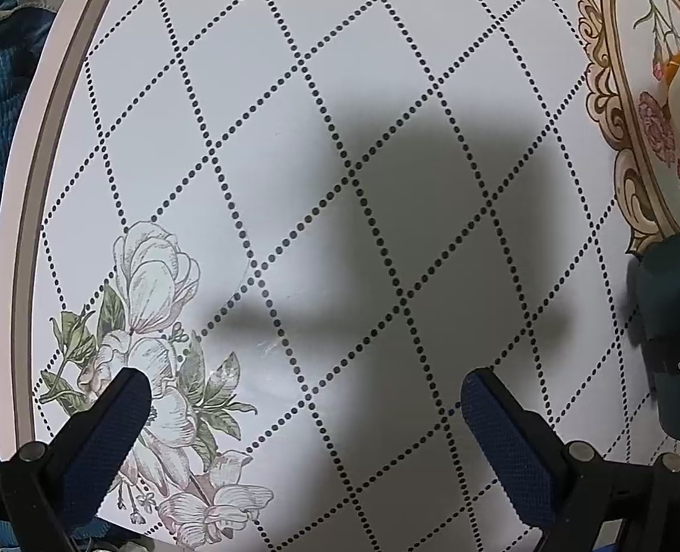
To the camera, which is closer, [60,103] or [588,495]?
[588,495]

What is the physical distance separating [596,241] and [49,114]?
322mm

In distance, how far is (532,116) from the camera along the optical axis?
167 millimetres

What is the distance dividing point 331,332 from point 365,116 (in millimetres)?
101

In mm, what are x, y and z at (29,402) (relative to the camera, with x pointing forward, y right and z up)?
(172, -195, -85)

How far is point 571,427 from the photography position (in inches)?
6.91

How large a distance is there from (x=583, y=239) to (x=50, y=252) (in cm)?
29.2

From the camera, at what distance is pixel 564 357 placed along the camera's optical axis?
17.4cm

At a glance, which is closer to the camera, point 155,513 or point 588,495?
point 588,495

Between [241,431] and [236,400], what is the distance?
1.7cm

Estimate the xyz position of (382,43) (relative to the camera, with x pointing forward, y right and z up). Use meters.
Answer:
(0.164, 0.024, 0.116)

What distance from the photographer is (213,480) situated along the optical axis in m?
0.174

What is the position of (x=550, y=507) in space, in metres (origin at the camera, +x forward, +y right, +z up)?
(0.059, 0.045, -0.048)

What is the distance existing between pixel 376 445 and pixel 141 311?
13.4cm

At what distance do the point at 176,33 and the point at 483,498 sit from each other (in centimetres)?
31.0

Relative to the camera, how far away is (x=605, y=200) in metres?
0.170

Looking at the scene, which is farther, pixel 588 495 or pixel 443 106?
pixel 443 106

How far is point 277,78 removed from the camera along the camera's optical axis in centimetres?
16.4

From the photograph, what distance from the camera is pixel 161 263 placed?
0.169 metres

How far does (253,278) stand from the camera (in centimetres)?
16.9

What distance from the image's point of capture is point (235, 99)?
0.165 metres
